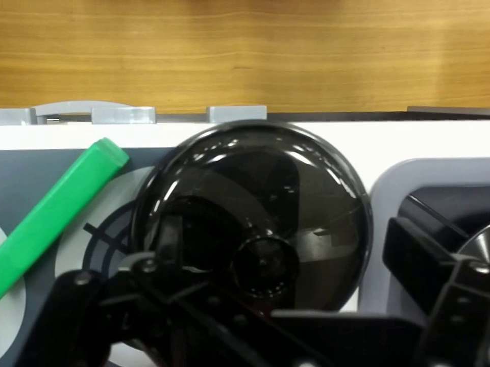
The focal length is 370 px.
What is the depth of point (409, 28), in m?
0.688
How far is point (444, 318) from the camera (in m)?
0.086
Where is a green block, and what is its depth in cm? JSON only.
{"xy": [42, 227], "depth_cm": 16.2}
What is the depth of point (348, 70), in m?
0.697
